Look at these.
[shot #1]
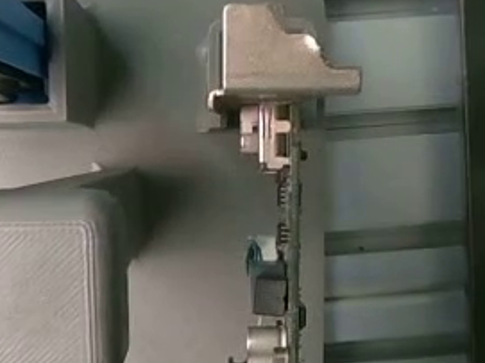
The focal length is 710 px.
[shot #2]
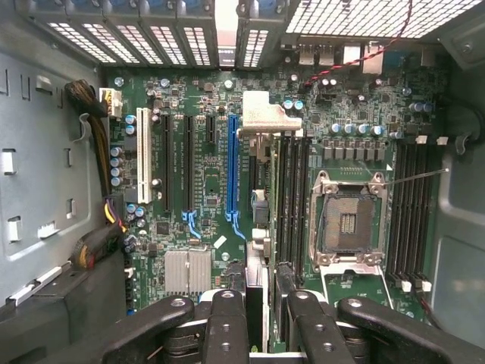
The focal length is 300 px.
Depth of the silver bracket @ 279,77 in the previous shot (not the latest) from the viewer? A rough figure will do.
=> Roughly 12 centimetres.
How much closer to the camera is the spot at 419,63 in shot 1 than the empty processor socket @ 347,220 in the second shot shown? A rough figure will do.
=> 5 centimetres.
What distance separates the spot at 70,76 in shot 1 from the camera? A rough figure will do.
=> Roughly 20 centimetres.
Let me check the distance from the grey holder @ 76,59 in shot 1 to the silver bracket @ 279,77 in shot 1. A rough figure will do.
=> Roughly 10 centimetres.
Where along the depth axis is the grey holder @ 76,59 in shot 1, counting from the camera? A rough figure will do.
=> Roughly 21 centimetres.
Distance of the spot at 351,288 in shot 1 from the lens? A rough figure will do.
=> Roughly 25 centimetres.
